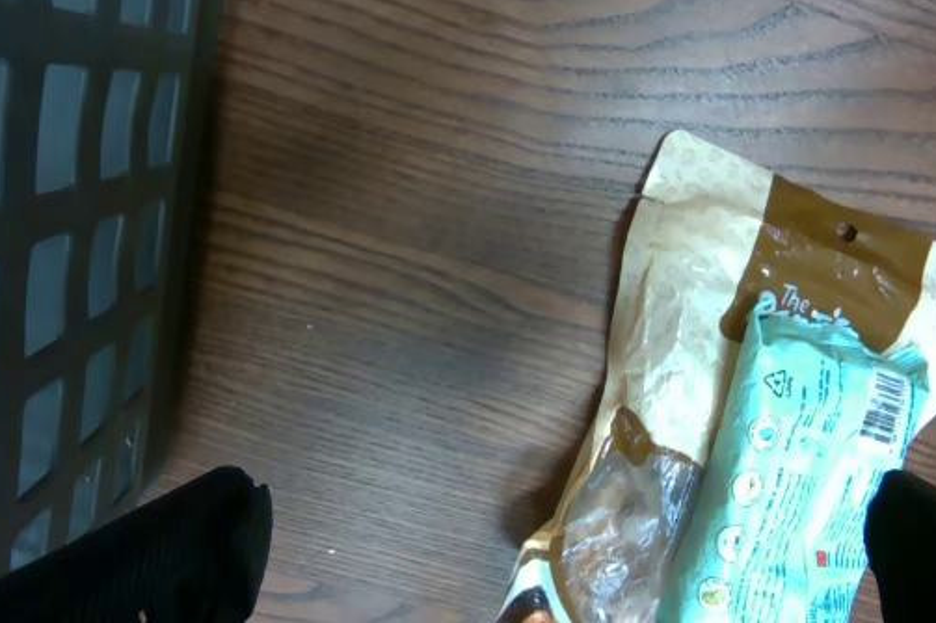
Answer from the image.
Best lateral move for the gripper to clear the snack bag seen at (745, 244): left.
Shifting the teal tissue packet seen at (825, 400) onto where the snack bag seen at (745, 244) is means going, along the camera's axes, 0.024 metres left, 0.054 metres up and 0.009 metres forward.
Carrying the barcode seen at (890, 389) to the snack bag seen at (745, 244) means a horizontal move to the left in the frame.
